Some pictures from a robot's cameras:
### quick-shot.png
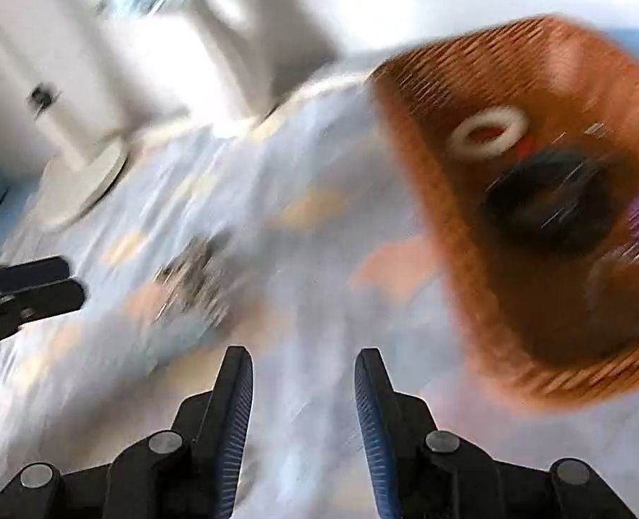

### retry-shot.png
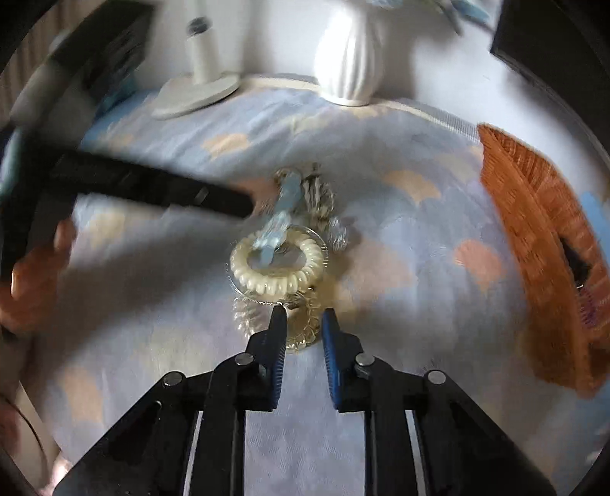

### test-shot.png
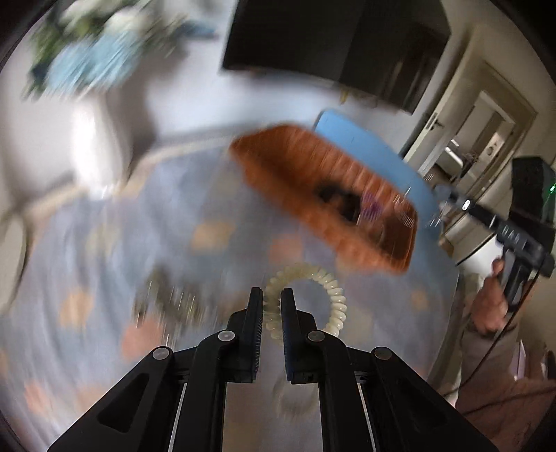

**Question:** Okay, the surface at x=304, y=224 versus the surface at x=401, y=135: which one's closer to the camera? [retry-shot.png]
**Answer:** The surface at x=304, y=224.

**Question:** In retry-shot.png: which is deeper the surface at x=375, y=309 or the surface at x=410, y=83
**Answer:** The surface at x=410, y=83.

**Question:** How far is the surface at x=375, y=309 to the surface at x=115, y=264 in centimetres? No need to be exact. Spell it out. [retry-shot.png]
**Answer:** Nineteen centimetres.

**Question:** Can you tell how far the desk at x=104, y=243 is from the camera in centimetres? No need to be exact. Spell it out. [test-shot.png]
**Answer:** Twenty centimetres.

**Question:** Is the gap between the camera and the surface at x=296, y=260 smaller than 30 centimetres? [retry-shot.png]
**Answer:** Yep.

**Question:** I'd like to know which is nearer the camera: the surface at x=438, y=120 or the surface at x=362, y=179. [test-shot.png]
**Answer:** The surface at x=362, y=179.

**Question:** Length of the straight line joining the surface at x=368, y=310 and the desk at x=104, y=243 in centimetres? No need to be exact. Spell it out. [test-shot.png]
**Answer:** Thirty-five centimetres.

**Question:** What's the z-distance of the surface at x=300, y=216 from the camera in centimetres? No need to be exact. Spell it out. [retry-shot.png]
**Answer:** Seventeen centimetres.

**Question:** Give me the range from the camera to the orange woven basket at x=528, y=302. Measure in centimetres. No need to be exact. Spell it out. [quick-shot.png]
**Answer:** Twenty-one centimetres.

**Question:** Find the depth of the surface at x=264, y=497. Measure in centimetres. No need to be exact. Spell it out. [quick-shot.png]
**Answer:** Twenty-one centimetres.

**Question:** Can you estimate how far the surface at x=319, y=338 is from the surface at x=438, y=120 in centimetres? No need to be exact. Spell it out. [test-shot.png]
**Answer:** One hundred eighty-seven centimetres.

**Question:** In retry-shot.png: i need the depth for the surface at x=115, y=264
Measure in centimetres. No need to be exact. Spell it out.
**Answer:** Fourteen centimetres.

